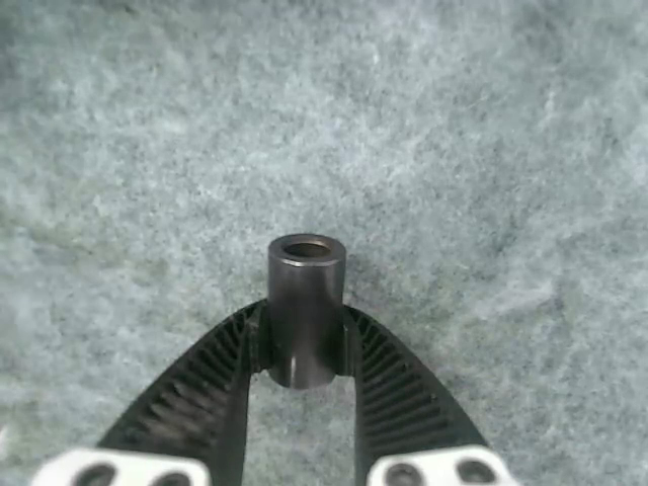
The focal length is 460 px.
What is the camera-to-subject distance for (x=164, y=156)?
12.2 cm

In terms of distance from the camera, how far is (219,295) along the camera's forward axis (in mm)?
129

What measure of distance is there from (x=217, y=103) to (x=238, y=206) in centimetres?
2.7

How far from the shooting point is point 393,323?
0.13 meters

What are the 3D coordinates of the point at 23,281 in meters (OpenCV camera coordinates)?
(-0.084, 0.010, 0.123)

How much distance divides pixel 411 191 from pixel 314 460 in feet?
0.28

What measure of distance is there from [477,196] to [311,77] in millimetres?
56

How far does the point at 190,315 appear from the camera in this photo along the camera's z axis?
0.422 feet

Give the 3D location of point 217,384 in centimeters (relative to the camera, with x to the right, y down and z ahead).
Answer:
(-2.3, 2.8, 9.1)

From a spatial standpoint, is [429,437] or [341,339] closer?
[429,437]

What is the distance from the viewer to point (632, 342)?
137 millimetres

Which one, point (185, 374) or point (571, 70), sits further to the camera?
point (571, 70)

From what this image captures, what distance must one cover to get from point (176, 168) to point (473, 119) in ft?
0.27

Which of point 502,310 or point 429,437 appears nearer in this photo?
point 429,437

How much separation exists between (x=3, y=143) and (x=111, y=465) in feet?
0.30

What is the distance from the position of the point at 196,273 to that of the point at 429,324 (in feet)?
0.22

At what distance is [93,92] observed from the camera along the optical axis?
0.12 m

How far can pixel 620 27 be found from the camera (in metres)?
0.12

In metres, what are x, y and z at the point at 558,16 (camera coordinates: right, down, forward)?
(0.061, -0.062, 0.124)

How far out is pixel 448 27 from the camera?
12.2 centimetres

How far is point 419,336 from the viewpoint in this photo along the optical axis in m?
0.13
